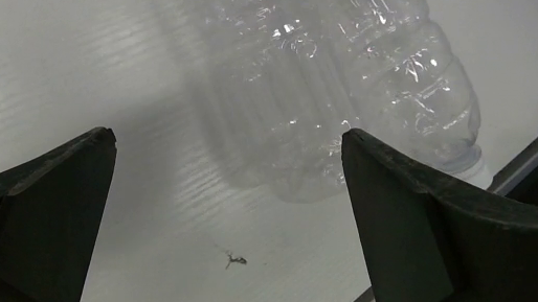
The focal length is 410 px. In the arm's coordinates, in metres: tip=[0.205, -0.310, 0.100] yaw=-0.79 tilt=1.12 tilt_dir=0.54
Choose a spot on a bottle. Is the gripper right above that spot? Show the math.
Bottle: pixel (389, 42)
Spot straight below the gripper: (167, 146)
Gap right in the image: about 0.150 m
Gap up in the image: about 0.071 m
Image right, in the arm's axes = (cos(yaw), sin(yaw)) = (cos(-0.79), sin(-0.79)) = (0.704, -0.710)
Image up, in the arm's axes = (-sin(yaw), cos(yaw)) = (0.710, 0.704)
Move = gap right * image right + gap up * image up = 0.150 * (0.704, -0.710) + 0.071 * (0.710, 0.704) = (0.156, -0.057) m
New position = tip + move = (0.205, -0.310) + (0.156, -0.057) = (0.361, -0.367) m
Length of the move = sqrt(0.156^2 + (-0.057)^2) = 0.166 m
Lined up (within 0.02 m)? 0.166 >= 0.02, so no
